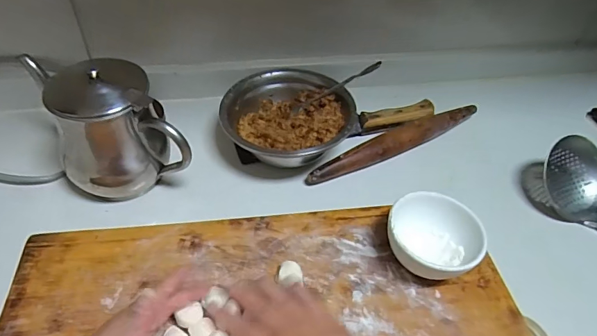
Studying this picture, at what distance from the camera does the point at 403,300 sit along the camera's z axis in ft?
1.414

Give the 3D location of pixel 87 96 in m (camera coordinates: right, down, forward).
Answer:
(-0.227, -0.077, 0.454)

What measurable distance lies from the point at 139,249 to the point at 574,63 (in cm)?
77.1

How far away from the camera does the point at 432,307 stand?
0.430 metres

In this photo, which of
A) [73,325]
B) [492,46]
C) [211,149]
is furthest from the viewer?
[492,46]

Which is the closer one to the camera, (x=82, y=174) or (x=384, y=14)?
(x=82, y=174)

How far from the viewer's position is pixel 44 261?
0.427 meters

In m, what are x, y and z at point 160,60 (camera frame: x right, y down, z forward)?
(-0.220, -0.171, 0.675)

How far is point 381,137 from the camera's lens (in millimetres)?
578

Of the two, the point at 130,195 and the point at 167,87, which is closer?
the point at 130,195

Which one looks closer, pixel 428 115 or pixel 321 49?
pixel 428 115

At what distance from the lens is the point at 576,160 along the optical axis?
57.6cm

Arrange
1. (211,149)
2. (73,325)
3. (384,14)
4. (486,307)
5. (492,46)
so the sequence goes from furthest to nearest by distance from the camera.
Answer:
(384,14) > (492,46) > (211,149) > (486,307) > (73,325)

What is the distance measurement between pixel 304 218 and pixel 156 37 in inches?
15.38

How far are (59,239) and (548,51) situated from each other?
0.816m

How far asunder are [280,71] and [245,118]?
8.3cm

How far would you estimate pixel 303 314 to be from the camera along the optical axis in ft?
1.197

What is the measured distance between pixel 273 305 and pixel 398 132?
32.4 cm

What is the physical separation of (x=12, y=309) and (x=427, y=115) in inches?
22.17

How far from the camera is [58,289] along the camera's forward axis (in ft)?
1.337

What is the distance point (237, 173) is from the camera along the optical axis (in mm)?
566

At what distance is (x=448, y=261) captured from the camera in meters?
0.451

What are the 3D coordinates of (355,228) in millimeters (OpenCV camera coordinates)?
(66, 70, 490)
